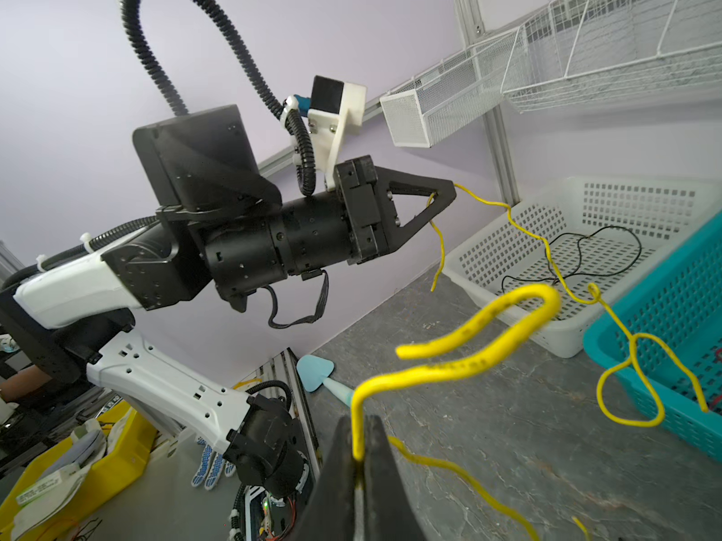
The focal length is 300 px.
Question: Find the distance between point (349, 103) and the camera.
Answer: ~0.243 metres

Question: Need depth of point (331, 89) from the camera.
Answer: ~0.243 metres

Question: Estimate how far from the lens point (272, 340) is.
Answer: ~0.756 metres

